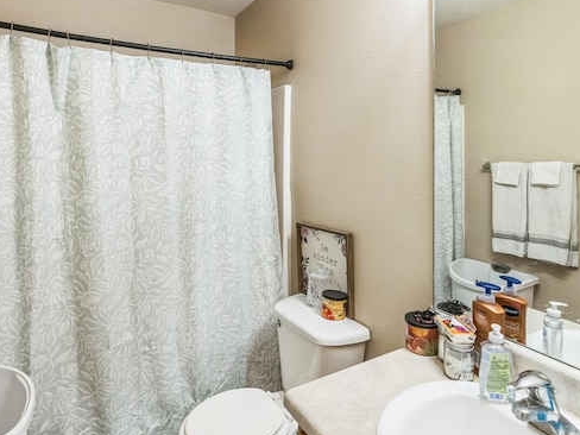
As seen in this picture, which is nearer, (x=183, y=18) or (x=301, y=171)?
(x=301, y=171)

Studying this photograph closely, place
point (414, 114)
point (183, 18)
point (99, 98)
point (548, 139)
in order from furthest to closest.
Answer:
point (183, 18) > point (99, 98) > point (414, 114) > point (548, 139)

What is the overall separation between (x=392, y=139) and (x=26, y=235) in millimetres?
1434

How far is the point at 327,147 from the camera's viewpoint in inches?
63.6

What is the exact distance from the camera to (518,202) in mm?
976

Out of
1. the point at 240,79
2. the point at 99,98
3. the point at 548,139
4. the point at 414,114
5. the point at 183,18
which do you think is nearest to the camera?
the point at 548,139

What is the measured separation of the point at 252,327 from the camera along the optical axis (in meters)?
1.89

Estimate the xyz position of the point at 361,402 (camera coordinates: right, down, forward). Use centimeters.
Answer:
(17, 45, 89)

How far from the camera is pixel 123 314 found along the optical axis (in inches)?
62.5

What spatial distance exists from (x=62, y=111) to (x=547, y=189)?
169cm

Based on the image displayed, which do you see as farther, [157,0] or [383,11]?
[157,0]

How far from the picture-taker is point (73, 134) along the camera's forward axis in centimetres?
151

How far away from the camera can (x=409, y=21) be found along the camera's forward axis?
1.22m

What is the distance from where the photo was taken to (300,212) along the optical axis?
1.85 m

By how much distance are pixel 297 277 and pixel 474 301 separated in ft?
3.18

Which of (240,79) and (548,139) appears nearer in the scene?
(548,139)

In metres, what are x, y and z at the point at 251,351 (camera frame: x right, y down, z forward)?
(-0.20, 0.70, 1.90)

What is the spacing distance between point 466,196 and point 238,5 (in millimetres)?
1809

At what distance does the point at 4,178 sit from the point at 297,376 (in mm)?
1384

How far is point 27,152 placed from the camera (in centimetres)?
141

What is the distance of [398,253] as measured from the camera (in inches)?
51.3

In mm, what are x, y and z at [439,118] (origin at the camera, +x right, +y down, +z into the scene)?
(453, -301, 1147)

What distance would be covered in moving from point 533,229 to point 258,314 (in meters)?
1.31
